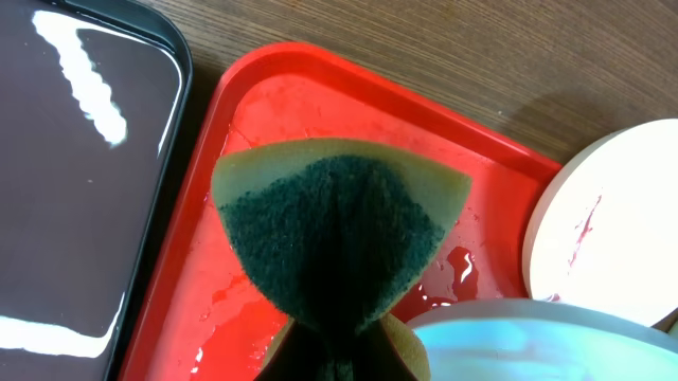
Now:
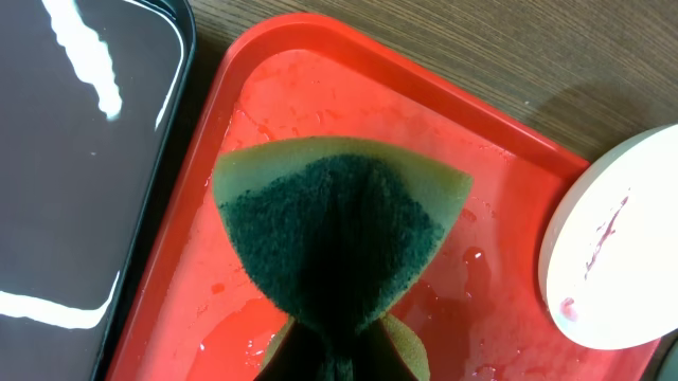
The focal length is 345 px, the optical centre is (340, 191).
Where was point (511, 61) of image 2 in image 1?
[482, 75]
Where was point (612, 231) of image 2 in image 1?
[590, 228]
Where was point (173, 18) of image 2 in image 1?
[172, 52]
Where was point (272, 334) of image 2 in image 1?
[271, 337]
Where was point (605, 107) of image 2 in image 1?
[574, 113]
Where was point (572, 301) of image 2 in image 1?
[558, 297]
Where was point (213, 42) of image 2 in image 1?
[208, 71]
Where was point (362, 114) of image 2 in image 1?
[347, 130]
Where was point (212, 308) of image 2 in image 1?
[214, 315]
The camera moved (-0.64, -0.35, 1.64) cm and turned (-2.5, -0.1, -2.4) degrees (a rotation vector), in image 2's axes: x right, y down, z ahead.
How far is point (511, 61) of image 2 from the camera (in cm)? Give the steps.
Match in image 1: (482, 75)
Lens distortion: small
Corrected for the turn = (482, 75) rotated by (2.5, 0.1, 2.4) degrees = (490, 64)
Shift in x = 490 - 511 = -21 px
Pixels from centre = 490 - 340 = 150 px
Depth = (focal length * move right - pixels from centre * move ahead) / shift = (345 * (-0.64) - 150 * 1.64) / (-21) = (-220.8 - 246) / (-21) = -466.8 / (-21) = 22.2 cm
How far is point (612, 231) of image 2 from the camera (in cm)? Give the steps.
Match in image 1: (590, 228)
Lens distortion: small
Corrected for the turn = (590, 228) rotated by (2.5, 0.1, 2.4) degrees = (588, 223)
Shift in x = 588 - 612 = -24 px
Pixels from centre = 588 - 340 = 248 px
Depth = (focal length * move right - pixels from centre * move ahead) / shift = (345 * (-0.64) - 248 * 1.64) / (-24) = (-220.8 - 406.72) / (-24) = -627.52 / (-24) = 26.1 cm
